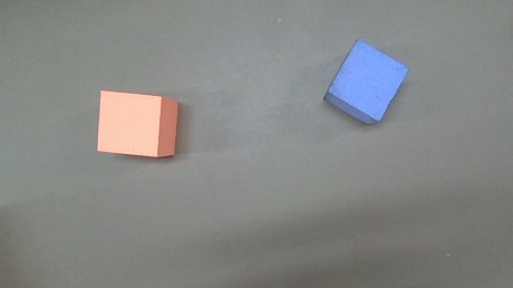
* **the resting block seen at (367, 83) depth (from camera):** 41.7 cm
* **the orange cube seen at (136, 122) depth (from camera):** 41.9 cm
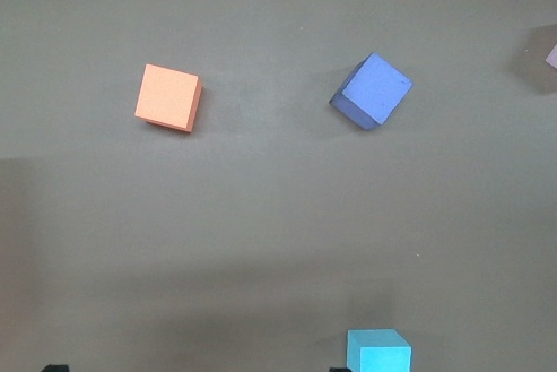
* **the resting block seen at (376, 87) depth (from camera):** 48.8 cm
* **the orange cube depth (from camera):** 48.8 cm
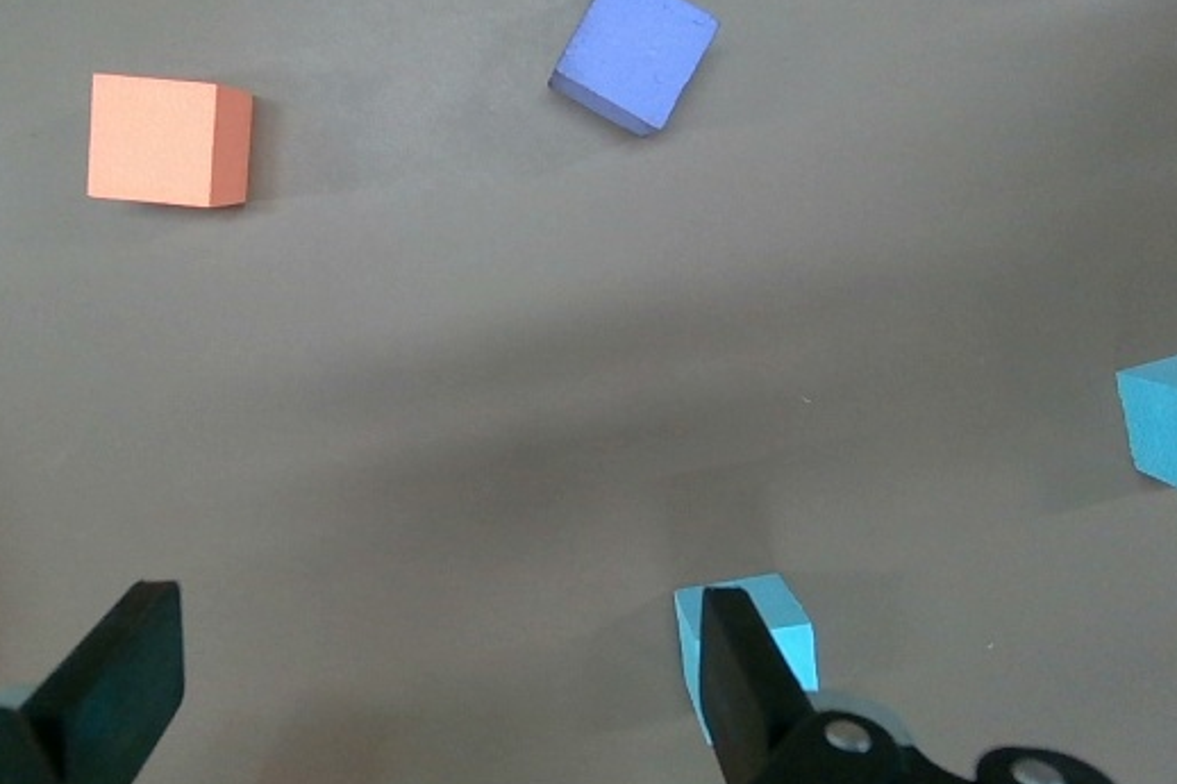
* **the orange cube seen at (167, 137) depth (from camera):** 41.9 cm
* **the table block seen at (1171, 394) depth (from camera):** 46.1 cm
